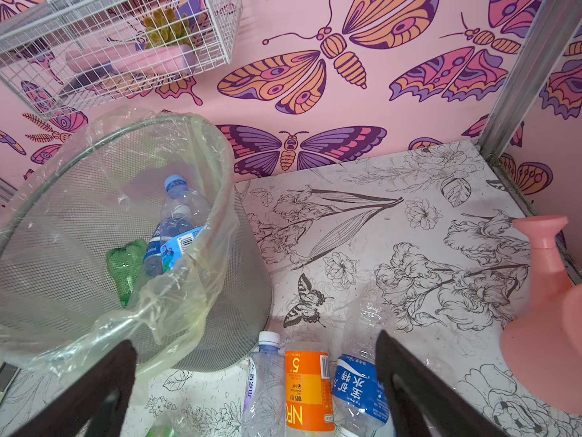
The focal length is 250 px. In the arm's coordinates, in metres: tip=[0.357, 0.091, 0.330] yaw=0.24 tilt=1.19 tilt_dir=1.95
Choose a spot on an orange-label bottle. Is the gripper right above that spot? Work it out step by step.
Orange-label bottle: at (309, 387)
Where the gripper would land: (324, 410)
Error right in the image ≈ -0.013 m
Error up in the image ≈ 0.021 m
Image right, in the arm's axes = (cos(yaw), sin(yaw)) = (cos(0.24), sin(0.24)) = (0.971, 0.238)
Image up, in the arm's axes = (-sin(yaw), cos(yaw)) = (-0.238, 0.971)
Move = error right · image right + error up · image up = -0.013 · (0.971, 0.238) + 0.021 · (-0.238, 0.971) = (-0.018, 0.017) m
Goal = tip + move = (0.357, 0.091) + (-0.018, 0.017) = (0.339, 0.108) m
Length of the move = √((-0.018)² + 0.017²) = 0.025 m
Lined up (within 0.02 m)? 0.025 ≥ 0.02, so no
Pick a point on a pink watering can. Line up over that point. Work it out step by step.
Pink watering can: at (536, 357)
Where the gripper would land: (324, 410)
Error right in the image ≈ 0.228 m
Error up in the image ≈ 0.041 m
Image right, in the arm's axes = (cos(yaw), sin(yaw)) = (cos(0.24), sin(0.24)) = (0.971, 0.238)
Image up, in the arm's axes = (-sin(yaw), cos(yaw)) = (-0.238, 0.971)
Move = error right · image right + error up · image up = 0.228 · (0.971, 0.238) + 0.041 · (-0.238, 0.971) = (0.212, 0.094) m
Goal = tip + move = (0.357, 0.091) + (0.212, 0.094) = (0.569, 0.185) m
Length of the move = √(0.212² + 0.094²) = 0.232 m
Lined up to begin with (within 0.02 m)? 0.232 ≥ 0.02, so no
